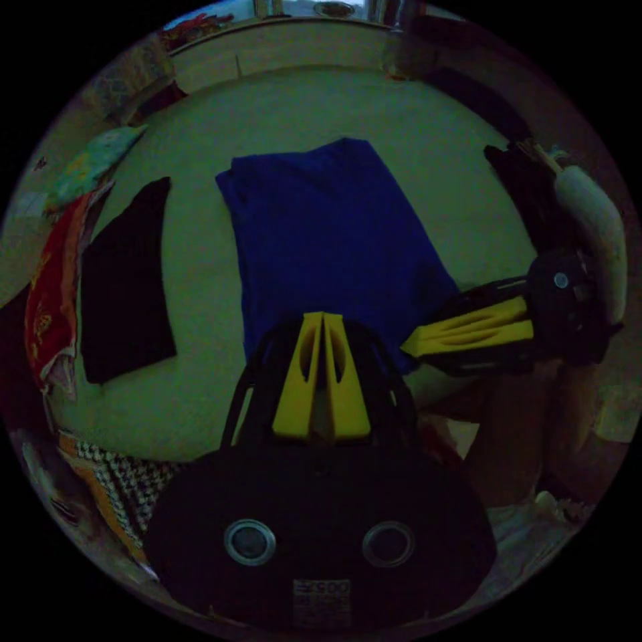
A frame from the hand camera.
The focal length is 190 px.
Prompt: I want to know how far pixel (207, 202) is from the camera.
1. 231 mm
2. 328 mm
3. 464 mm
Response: 2.

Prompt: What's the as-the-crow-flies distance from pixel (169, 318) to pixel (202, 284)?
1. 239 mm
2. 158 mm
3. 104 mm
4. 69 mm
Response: 3.

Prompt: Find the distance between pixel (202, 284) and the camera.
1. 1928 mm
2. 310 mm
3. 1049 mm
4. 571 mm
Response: 2.

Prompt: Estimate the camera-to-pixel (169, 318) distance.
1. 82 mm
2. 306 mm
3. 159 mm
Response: 2.

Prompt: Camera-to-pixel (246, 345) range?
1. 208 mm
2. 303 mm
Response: 2.

